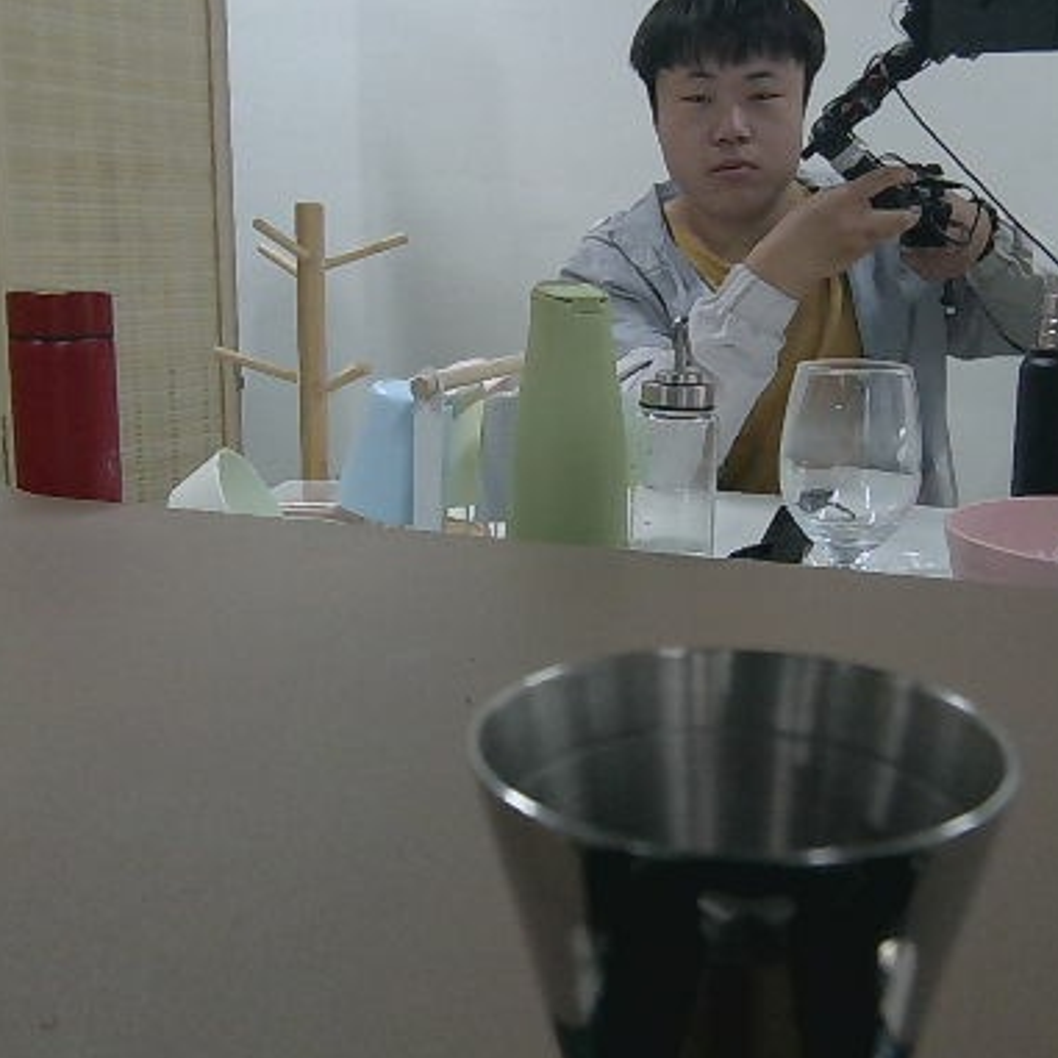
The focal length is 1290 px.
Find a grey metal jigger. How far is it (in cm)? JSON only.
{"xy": [740, 831], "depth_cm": 13.2}
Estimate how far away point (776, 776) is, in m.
0.131
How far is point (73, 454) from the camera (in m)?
0.813
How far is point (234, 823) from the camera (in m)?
0.353
